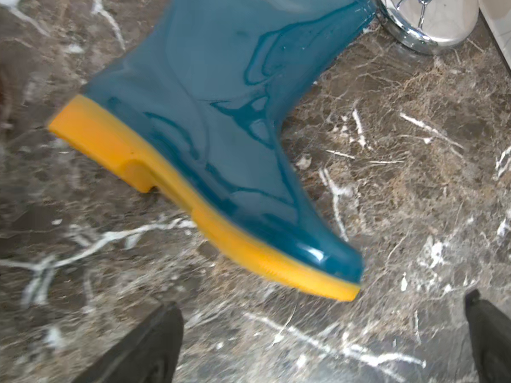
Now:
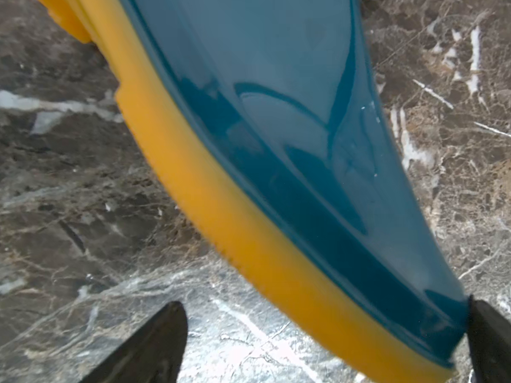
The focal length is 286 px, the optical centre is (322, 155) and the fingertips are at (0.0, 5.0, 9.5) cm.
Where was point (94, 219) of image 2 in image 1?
[168, 286]
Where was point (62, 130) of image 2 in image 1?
[141, 242]
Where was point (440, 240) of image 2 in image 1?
[370, 236]
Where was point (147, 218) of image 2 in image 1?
[197, 277]
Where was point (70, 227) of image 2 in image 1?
[156, 295]
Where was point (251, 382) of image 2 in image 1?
[279, 358]
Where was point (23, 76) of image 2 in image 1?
[117, 220]
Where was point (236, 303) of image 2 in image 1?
[258, 311]
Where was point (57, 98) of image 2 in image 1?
[136, 226]
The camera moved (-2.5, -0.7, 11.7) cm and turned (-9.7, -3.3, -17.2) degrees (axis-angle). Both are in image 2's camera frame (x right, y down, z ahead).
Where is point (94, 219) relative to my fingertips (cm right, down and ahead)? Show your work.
Same point in image 1: (168, 286)
Lens distortion: small
Corrected for the turn = (168, 286) rotated by (9.7, 3.3, 17.2) degrees = (173, 185)
Disparity in x = 173 - 94 = 79 px
Pixels from centre = 173 - 322 = -149 px
Depth = (focal length * move right - pixels from centre * move ahead) / disparity = (286 * (-2.5) - (-149) * 11.7) / 79 = (-715 - (-1743.3)) / 79 = 1028.3 / 79 = 13.0 cm
Right of the camera: about -10.5 cm
Down from the camera: about 2.7 cm
Offset = (right, down, depth) - fingertips = (-10.5, 2.7, 13.0) - (0.0, 5.0, 9.5) = (-10.5, -2.3, 3.5) cm
If I closed now, would that point be between the fingertips? no
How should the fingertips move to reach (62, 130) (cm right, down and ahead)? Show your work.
Same point in image 1: (141, 242)
Lens distortion: small
Corrected for the turn = (141, 242) rotated by (9.7, 3.3, 17.2) degrees = (157, 139)
Disparity in x = 157 - 62 = 95 px
Pixels from centre = 157 - 322 = -165 px
Depth = (focal length * move right - pixels from centre * move ahead) / disparity = (286 * (-2.5) - (-165) * 11.7) / 95 = (-715 - (-1930.5)) / 95 = 1215.5 / 95 = 12.8 cm
Right of the camera = (x - centre x) * depth / focal length = (62 - 322) * 12.8 / 286 = -11.6 cm
Down from the camera = (y - centre y) * depth / focal length = (130 - 155) * 12.8 / 286 = -1.1 cm
Offset = (right, down, depth) - fingertips = (-11.6, -1.1, 12.8) - (0.0, 5.0, 9.5) = (-11.6, -6.1, 3.3) cm
If I closed now, would that point be between the fingertips? no
